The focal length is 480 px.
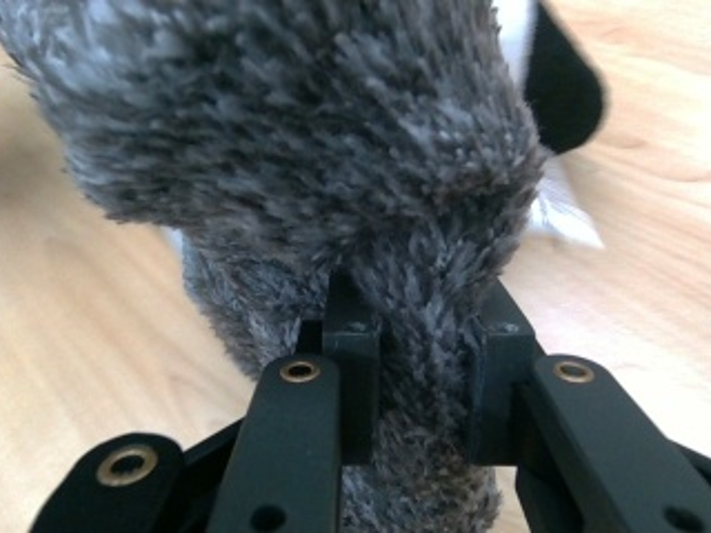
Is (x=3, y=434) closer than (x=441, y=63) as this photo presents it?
No

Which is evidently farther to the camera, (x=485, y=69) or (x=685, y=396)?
(x=685, y=396)

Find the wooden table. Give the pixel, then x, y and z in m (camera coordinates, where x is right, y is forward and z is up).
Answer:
(698,267), at (0.141, 0.193, 0.000)

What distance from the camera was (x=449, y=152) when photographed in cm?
6.8

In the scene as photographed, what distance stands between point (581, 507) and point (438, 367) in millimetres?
31

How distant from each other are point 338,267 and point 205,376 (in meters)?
0.160

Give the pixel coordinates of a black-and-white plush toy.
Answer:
(561, 76)

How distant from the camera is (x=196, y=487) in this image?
6.3 cm

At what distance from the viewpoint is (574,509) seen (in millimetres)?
61

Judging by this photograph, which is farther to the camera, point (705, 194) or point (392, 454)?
point (705, 194)

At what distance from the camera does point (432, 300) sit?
0.258 feet

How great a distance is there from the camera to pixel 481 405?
77mm

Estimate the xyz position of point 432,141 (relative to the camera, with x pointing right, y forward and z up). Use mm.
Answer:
(11, 67, 17)

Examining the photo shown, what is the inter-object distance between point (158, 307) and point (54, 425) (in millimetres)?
71

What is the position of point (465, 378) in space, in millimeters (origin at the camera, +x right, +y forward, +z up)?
(19, 81, -19)

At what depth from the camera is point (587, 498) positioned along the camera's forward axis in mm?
52

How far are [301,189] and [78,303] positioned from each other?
234 mm

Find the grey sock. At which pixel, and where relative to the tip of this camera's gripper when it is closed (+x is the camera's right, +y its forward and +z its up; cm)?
[287, 143], offset (-2.1, -4.4, 2.4)

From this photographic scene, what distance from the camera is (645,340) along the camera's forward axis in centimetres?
18.6

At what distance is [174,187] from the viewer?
7.1 centimetres
